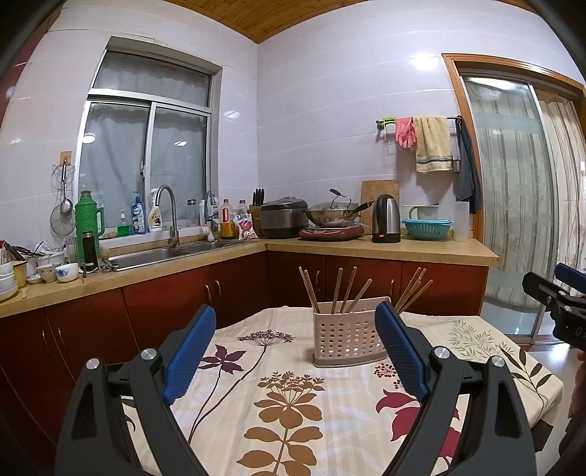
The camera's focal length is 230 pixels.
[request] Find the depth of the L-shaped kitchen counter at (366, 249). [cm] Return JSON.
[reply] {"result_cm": 90.4}
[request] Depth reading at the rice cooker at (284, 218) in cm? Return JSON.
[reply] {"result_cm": 131.4}
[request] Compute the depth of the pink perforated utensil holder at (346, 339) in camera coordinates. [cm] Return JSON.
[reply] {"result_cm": 45.0}
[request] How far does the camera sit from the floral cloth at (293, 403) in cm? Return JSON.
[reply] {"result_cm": 35.7}
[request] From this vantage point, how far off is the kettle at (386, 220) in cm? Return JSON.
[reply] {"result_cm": 98.7}
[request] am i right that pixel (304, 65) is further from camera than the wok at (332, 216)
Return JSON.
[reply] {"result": true}
